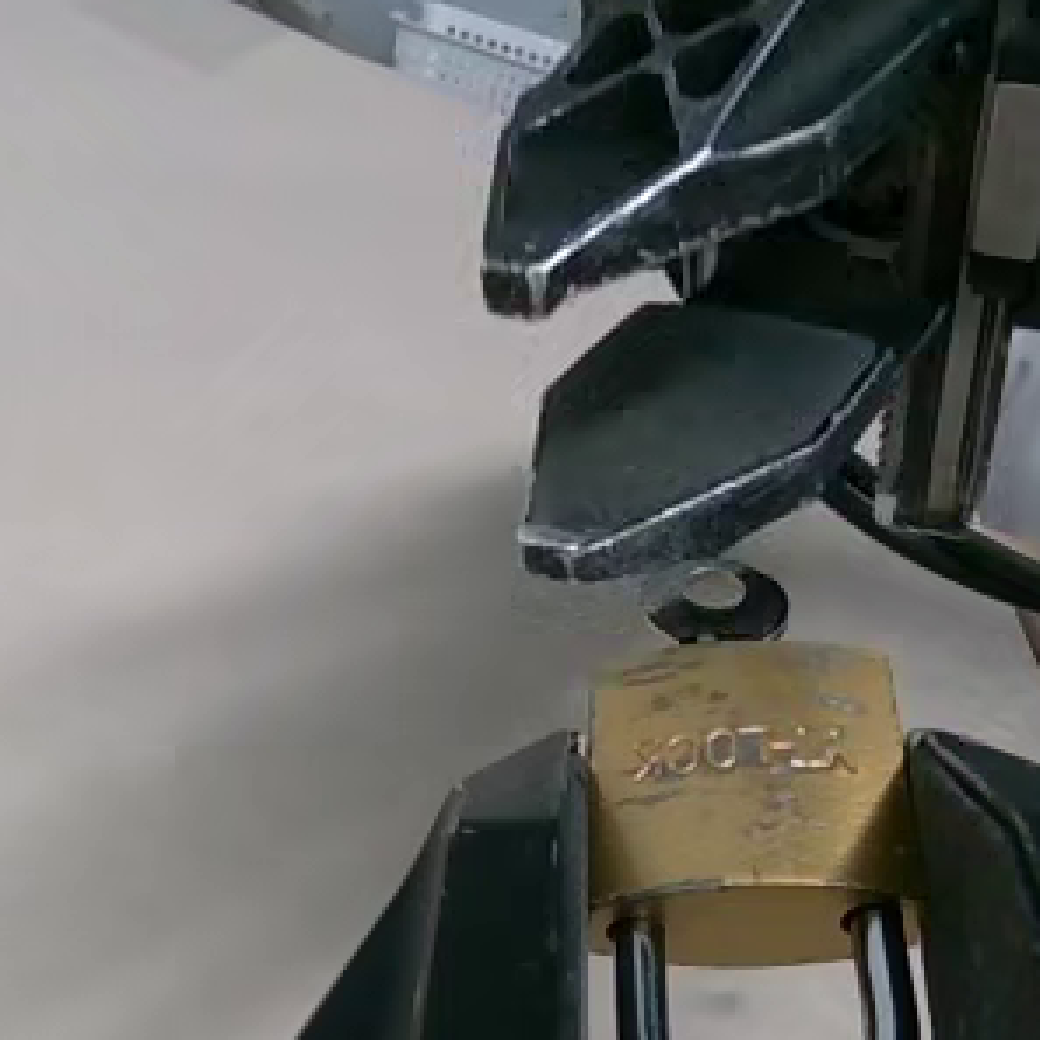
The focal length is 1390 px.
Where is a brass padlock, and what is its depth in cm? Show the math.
Pixel: (751, 814)
Opposite edges: (748, 641), (756, 963)
Size in pixels = sqrt((756 - 748)^2 + (963 - 641)^2) = 322 px
Real size: about 2.5 cm
Distance from the camera = focal length * real size / size in pixels = 1390 * 2.5 / 322 = 10.8 cm
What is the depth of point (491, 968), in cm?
7.3
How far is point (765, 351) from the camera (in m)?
0.15
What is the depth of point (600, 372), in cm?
14.0
